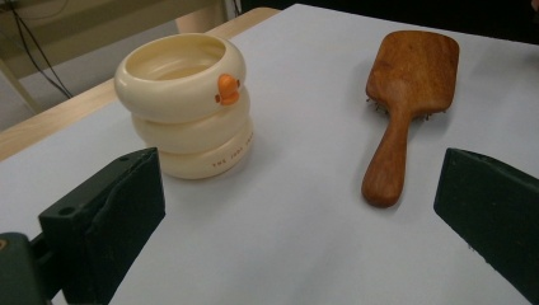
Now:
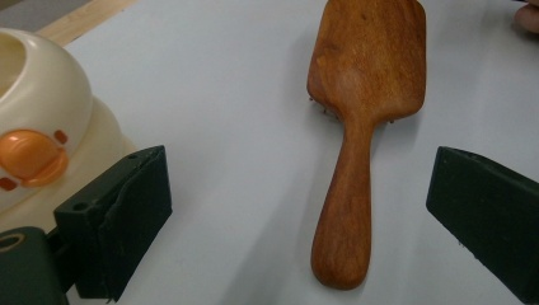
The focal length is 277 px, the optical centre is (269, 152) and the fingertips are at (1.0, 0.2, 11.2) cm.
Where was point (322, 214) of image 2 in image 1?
[371, 161]
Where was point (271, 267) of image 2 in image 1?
[333, 192]
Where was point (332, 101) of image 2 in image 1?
[383, 97]
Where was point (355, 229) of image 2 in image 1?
[393, 169]
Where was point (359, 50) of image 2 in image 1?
[405, 67]
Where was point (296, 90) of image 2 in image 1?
[356, 96]
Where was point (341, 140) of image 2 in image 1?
[387, 123]
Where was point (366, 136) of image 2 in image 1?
[406, 120]
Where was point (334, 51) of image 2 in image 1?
[387, 67]
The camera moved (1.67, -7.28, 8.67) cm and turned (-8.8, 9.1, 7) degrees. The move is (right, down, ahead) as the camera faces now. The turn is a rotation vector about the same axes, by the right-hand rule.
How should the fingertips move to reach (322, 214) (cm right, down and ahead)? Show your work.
In image 1: (371, 161)
Lens distortion: small
Corrected for the turn = (371, 161) rotated by (8.8, -9.1, -7) degrees = (322, 109)
Disparity in y = 109 - 214 = -105 px
Pixels from centre = 109 - 152 = -43 px
Depth = (focal length * move down - pixels from centre * move ahead) / disparity = (277 * (-7.28) - (-43) * 8.67) / (-105) = (-2016.56 - (-372.81)) / (-105) = -1643.75 / (-105) = 15.7 cm
Right of the camera = (x - centre x) * depth / focal length = (322 - 269) * 15.7 / 277 = 3.0 cm
Down from the camera = (y - centre y) * depth / focal length = (214 - 152) * 15.7 / 277 = 3.5 cm
From the fingertips = (right, down, depth) - fingertips = (3.0, 3.5, 15.7) - (1.0, 0.2, 11.2) = (2.0, 3.3, 4.5) cm
Would the fingertips close on that exact spot? no
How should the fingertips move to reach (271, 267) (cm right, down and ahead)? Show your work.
In image 1: (333, 192)
Lens distortion: small
Corrected for the turn = (333, 192) rotated by (8.8, -9.1, -7) degrees = (289, 144)
Disparity in y = 144 - 267 = -123 px
Pixels from centre = 144 - 152 = -8 px
Depth = (focal length * move down - pixels from centre * move ahead) / disparity = (277 * (-7.28) - (-8) * 8.67) / (-123) = (-2016.56 - (-69.36)) / (-123) = -1947.2 / (-123) = 15.8 cm
Right of the camera = (x - centre x) * depth / focal length = (271 - 269) * 15.8 / 277 = 0.1 cm
Down from the camera = (y - centre y) * depth / focal length = (267 - 152) * 15.8 / 277 = 6.6 cm
From the fingertips = (right, down, depth) - fingertips = (0.1, 6.6, 15.8) - (1.0, 0.2, 11.2) = (-0.9, 6.4, 4.6) cm
Would the fingertips close on that exact spot? no
